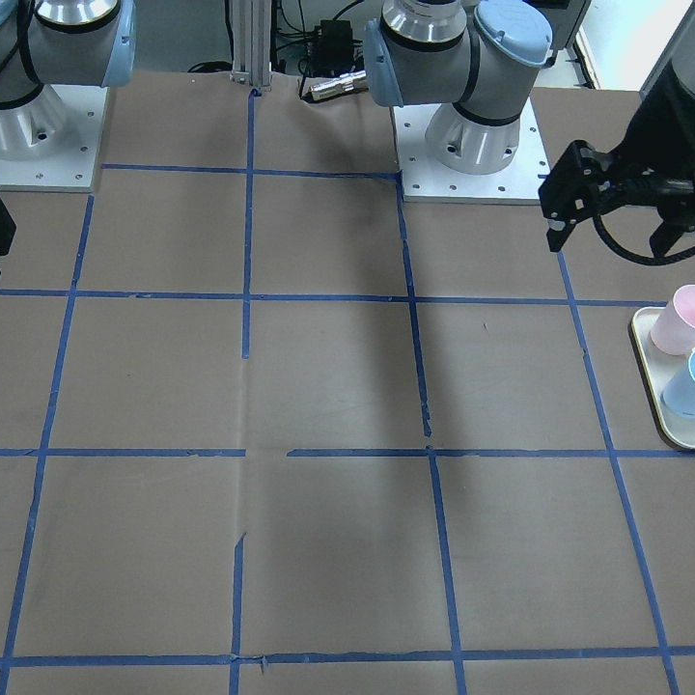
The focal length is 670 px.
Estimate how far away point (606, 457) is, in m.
0.871
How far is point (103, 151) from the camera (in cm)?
109.3
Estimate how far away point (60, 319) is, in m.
0.942
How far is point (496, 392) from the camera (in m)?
0.910
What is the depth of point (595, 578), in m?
0.797
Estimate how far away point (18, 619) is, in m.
0.744
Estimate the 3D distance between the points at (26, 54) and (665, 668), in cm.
110.0
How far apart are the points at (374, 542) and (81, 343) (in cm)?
47.0
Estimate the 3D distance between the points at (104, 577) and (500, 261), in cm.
71.3
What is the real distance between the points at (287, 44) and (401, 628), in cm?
205.3
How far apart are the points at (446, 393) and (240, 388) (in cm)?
27.7
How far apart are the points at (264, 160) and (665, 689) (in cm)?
90.3
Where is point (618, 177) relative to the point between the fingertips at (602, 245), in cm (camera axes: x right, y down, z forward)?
-2.8, -3.6, -8.6
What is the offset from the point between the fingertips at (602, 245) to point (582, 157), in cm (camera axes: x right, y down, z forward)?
-5.7, -4.8, -9.4
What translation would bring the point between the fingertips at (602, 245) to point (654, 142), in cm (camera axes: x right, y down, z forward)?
-2.3, -4.9, -12.6
